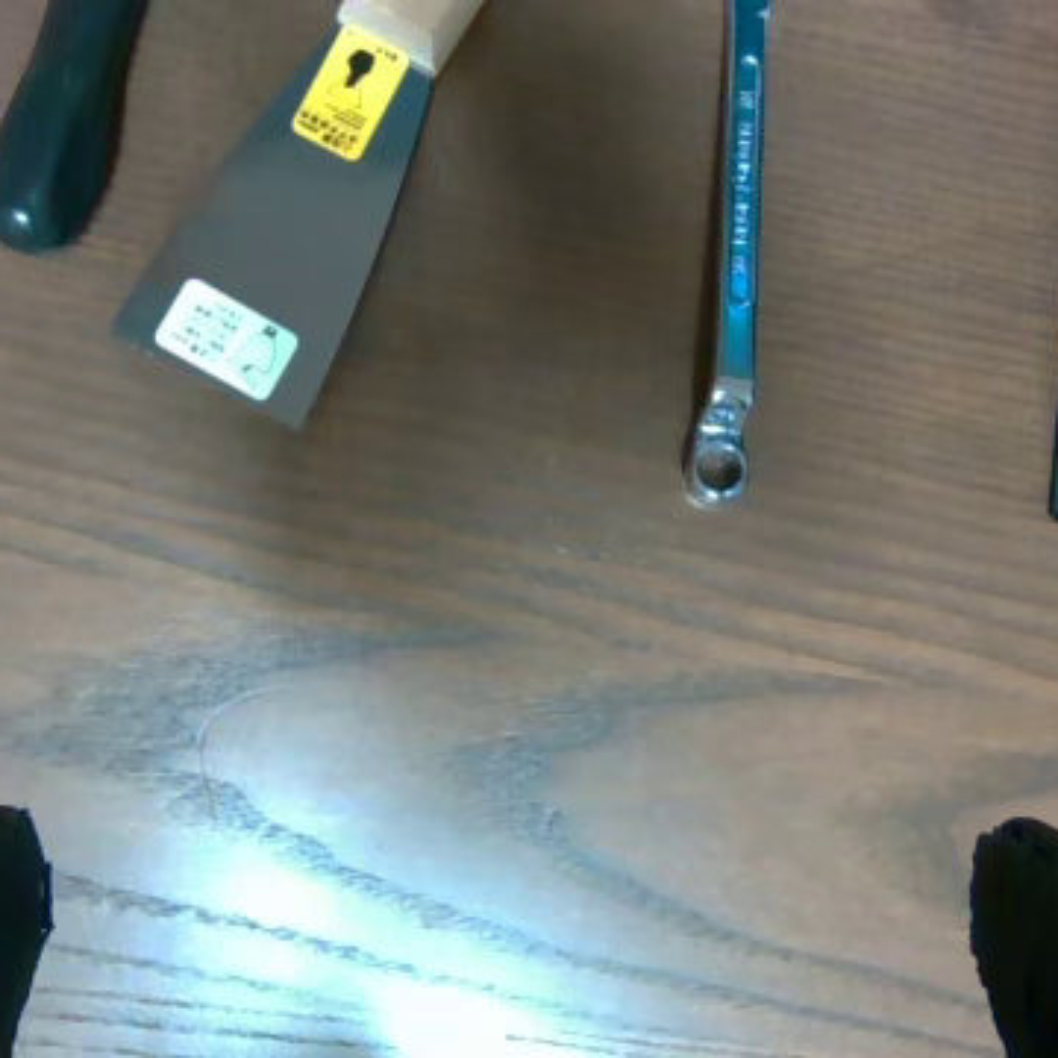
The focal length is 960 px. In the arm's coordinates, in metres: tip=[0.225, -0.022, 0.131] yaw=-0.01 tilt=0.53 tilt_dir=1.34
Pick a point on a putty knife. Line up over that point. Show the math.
Putty knife: pixel (248, 295)
Going straight down, the gripper lands at: (438, 698)
Error right in the image ≈ -0.047 m
Error up in the image ≈ 0.097 m
Image right, in the arm's axes = (cos(yaw), sin(yaw)) = (cos(-0.01), sin(-0.01)) = (1.000, -0.010)
Image up, in the arm's axes = (-sin(yaw), cos(yaw)) = (0.010, 1.000)
Move = error right × image right + error up × image up = -0.047 × (1.000, -0.010) + 0.097 × (0.010, 1.000) = (-0.046, 0.097) m
Target = tip + move = (0.225, -0.022) + (-0.046, 0.097) = (0.179, 0.075) m
Distance to move = √((-0.046)² + 0.097²) = 0.107 m
Already lined up (within 0.02 m)? 0.107 ≥ 0.02, so no
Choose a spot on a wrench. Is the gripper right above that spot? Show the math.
Wrench: pixel (718, 442)
Going straight down, the gripper lands at: (438, 698)
Error right in the image ≈ 0.068 m
Error up in the image ≈ 0.065 m
Image right, in the arm's axes = (cos(yaw), sin(yaw)) = (cos(-0.01), sin(-0.01)) = (1.000, -0.010)
Image up, in the arm's axes = (-sin(yaw), cos(yaw)) = (0.010, 1.000)
Move = error right × image right + error up × image up = 0.068 × (1.000, -0.010) + 0.065 × (0.010, 1.000) = (0.069, 0.064) m
Target = tip + move = (0.225, -0.022) + (0.069, 0.064) = (0.294, 0.042) m
Distance to move = √(0.069² + 0.064²) = 0.094 m
Lined up (within 0.02 m)? 0.094 ≥ 0.02, so no
